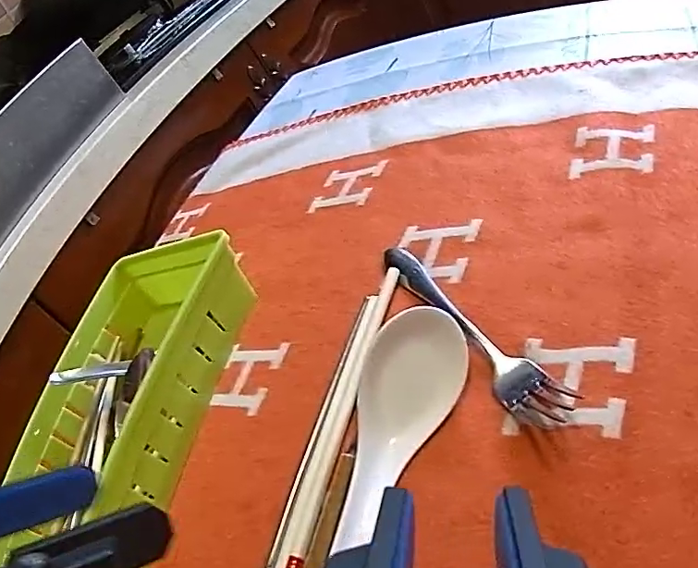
distance camera the spot at (549, 457)
(in centimetres) Number only. -> 19
distance camera the spot at (617, 317)
(in centimetres) Number only. -> 21
distance camera the spot at (556, 322)
(in centimetres) Number only. -> 22
distance camera the spot at (34, 139)
(in centimetres) Number only. -> 48
distance camera the spot at (484, 76)
(in centimetres) Number only. -> 40
distance camera the spot at (616, 382)
(in centimetres) Number only. -> 19
